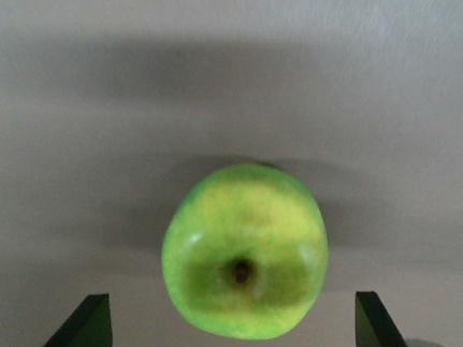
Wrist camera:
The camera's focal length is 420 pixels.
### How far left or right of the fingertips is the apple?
right by 0.4 centimetres

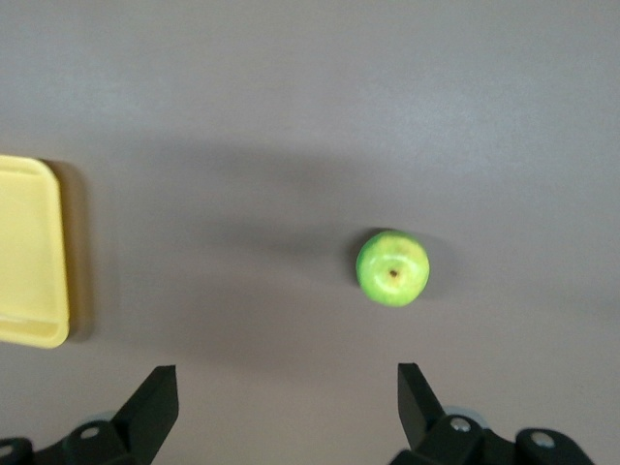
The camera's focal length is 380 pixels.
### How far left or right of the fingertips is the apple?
right by 9.6 centimetres

